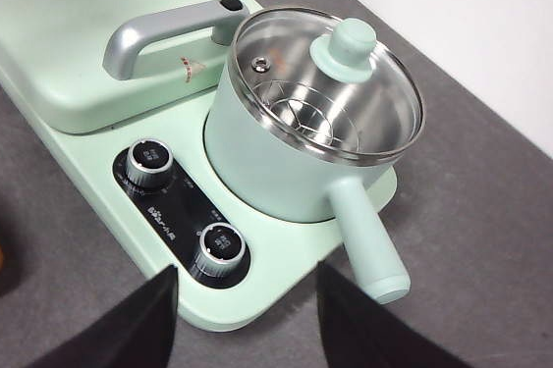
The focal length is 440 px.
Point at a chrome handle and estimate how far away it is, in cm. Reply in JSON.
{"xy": [224, 14], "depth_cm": 36.9}
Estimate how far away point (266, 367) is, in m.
0.342
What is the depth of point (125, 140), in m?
0.354
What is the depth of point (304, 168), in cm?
30.3
